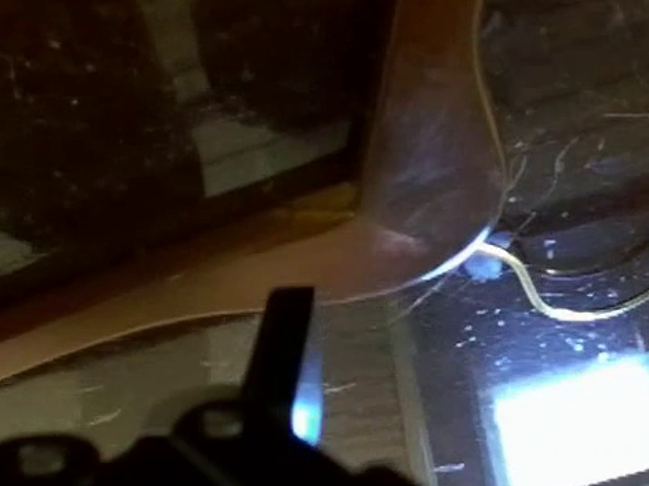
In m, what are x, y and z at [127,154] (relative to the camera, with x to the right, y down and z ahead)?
(-0.050, -0.023, 0.263)

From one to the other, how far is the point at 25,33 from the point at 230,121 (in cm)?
5.4

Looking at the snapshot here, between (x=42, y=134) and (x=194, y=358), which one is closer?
(x=42, y=134)

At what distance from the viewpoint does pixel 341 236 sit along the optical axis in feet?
0.914

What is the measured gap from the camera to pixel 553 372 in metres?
0.402

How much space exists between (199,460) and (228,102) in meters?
0.150

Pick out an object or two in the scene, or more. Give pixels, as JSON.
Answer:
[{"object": "coat hanger", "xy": [418, 148]}]

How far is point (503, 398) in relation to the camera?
41.7 cm

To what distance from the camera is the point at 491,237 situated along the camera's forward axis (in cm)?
31.4

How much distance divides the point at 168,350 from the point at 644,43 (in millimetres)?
191

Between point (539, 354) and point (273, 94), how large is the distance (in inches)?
7.31

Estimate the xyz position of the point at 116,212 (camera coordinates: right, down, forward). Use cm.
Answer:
(-5.7, -0.9, 28.3)

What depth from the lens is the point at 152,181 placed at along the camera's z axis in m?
0.273

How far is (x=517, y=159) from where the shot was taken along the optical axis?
11.10 inches

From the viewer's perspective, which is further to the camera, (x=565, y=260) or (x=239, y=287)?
(x=565, y=260)

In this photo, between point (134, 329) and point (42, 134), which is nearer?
point (42, 134)

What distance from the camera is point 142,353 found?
0.351 metres

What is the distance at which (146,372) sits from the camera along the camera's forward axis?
36.5 centimetres
